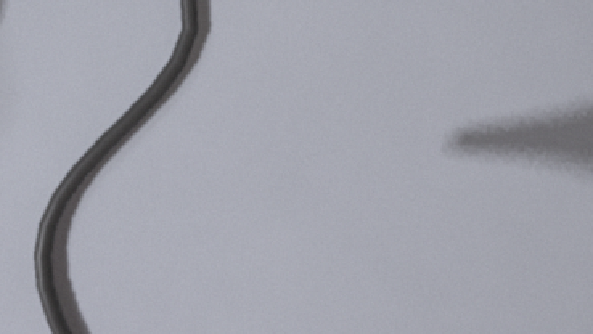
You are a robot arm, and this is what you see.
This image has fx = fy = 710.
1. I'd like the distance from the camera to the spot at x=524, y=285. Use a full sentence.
Along the camera's viewing axis, the spot at x=524, y=285 is 34.1 cm out.
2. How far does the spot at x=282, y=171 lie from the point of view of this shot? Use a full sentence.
The range from the camera to the spot at x=282, y=171 is 30.0 cm.
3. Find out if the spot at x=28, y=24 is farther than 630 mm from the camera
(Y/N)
N.
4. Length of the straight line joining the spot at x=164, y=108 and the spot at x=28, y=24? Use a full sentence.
The straight-line distance between the spot at x=164, y=108 and the spot at x=28, y=24 is 6.0 cm.
